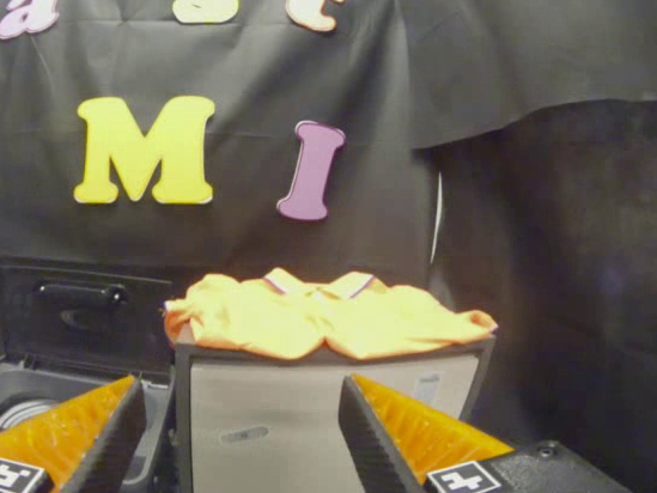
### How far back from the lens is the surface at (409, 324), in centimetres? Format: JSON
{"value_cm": 47.3}

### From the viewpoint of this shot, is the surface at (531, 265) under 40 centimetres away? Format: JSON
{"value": false}

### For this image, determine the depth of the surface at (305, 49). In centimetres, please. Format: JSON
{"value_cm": 97.7}

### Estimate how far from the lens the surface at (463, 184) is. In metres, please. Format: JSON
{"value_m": 0.952}

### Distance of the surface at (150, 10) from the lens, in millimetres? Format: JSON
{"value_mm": 806}

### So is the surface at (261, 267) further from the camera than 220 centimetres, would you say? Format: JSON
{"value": false}

